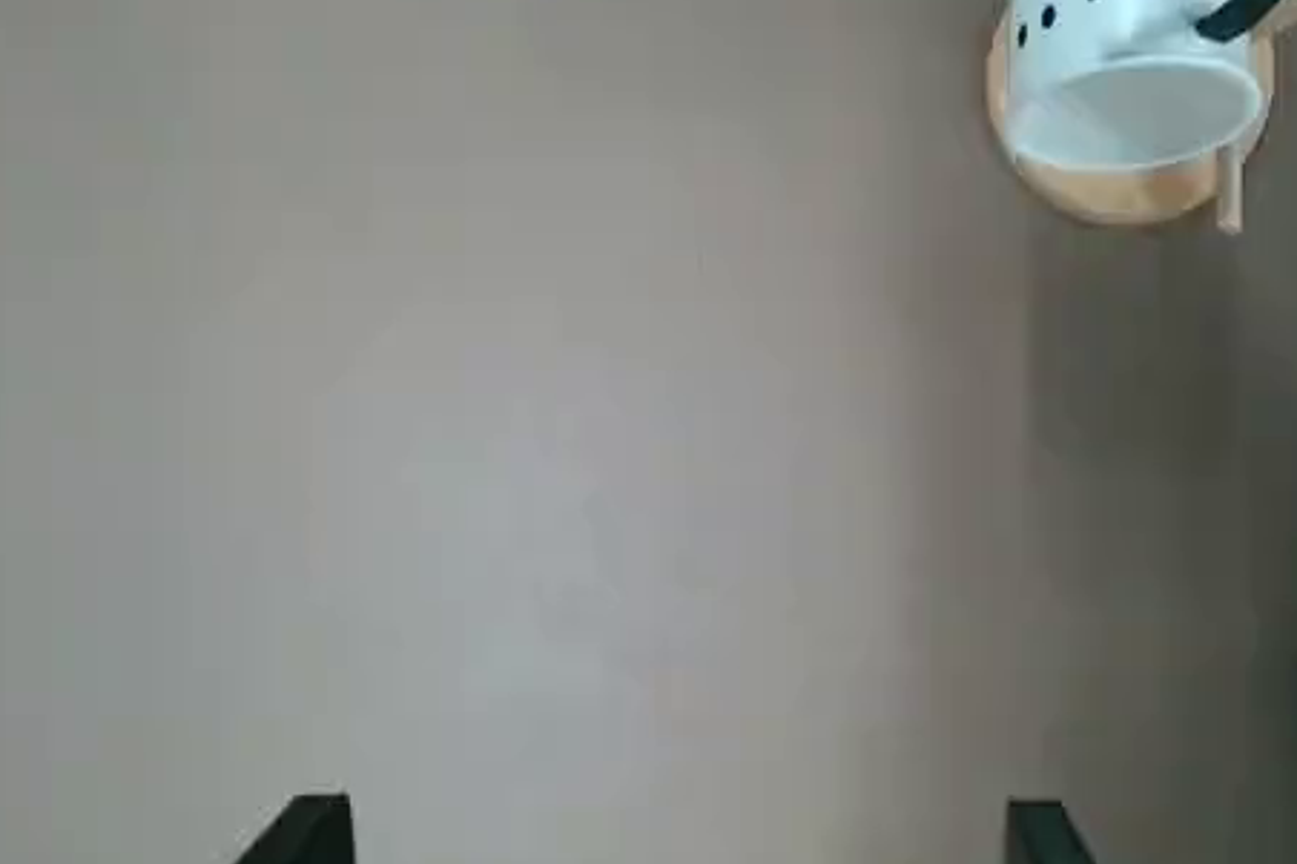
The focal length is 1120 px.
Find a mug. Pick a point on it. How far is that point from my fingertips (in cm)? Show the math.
Where the fingertips would meet: pixel (686, 816), depth ≈ 15.6 cm
Mug: pixel (1132, 73), depth ≈ 40.7 cm
Ahead = object depth - fingertip depth = 40.7 - 15.6 = 25.1 cm
Right of the fingertips ≈ 15.0 cm
Down from the fingertips ≈ -19.1 cm
Total distance = sqrt(ahead^2 + right^2 + down^2) = sqrt(25.1^2 + 15.0^2 + (-19.1)^2) = 34.9 cm
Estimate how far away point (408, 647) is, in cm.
64.3
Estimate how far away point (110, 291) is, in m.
0.614
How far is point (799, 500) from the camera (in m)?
0.632
